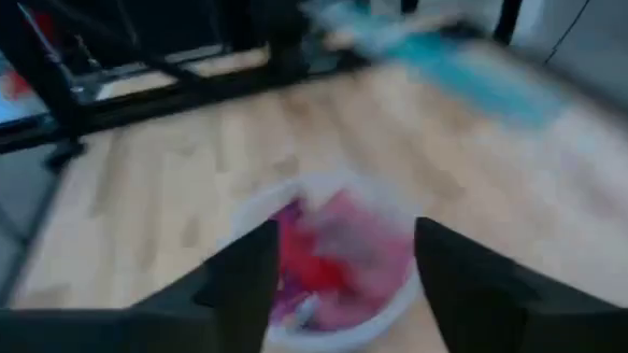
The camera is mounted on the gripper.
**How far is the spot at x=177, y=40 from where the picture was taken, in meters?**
approx. 2.484 m

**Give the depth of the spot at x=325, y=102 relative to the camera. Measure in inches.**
approx. 22.0 in

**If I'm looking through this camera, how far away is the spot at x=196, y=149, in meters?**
approx. 0.506 m

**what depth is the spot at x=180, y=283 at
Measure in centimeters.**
approx. 6.6 cm

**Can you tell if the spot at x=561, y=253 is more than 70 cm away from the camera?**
no

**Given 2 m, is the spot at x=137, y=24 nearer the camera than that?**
no

